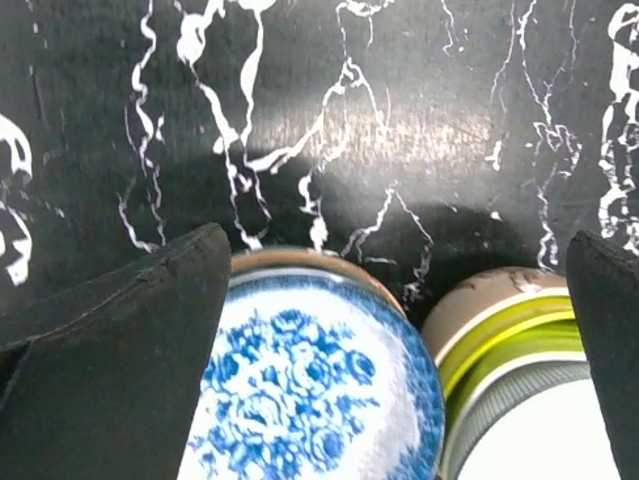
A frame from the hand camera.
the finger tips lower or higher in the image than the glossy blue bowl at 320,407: higher
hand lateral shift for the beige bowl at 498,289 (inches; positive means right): 1.8
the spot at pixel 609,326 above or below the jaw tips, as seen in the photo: below
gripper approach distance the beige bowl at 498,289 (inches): 1.8
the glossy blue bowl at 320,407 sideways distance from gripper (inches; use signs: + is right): -1.4
